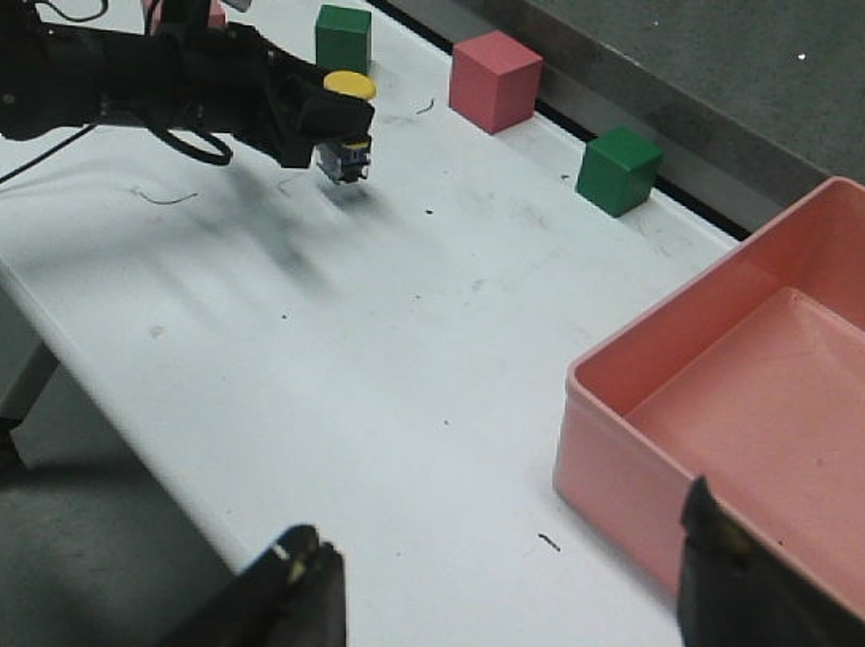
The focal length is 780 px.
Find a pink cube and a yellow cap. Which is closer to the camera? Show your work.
Pink cube: at (494, 72), depth ≈ 68.7 cm
Yellow cap: at (346, 83), depth ≈ 56.9 cm
Compare the depths: 56.9 < 68.7
Closer to the camera: yellow cap
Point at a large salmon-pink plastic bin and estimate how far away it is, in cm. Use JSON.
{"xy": [822, 376], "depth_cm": 56.9}
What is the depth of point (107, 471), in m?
1.260
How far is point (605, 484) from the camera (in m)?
0.426
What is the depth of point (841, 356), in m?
0.586
